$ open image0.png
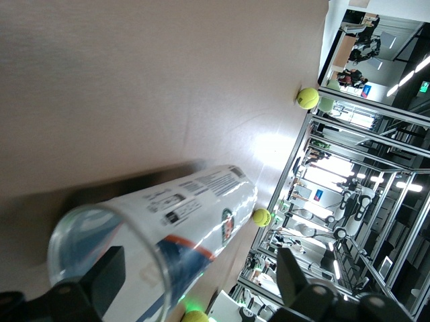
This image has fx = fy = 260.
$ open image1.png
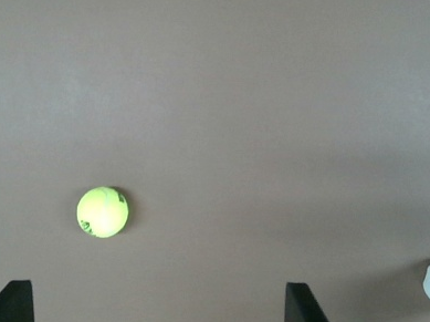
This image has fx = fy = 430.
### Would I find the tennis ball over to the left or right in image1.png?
left

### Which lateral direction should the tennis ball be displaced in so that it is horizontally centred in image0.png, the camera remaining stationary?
left

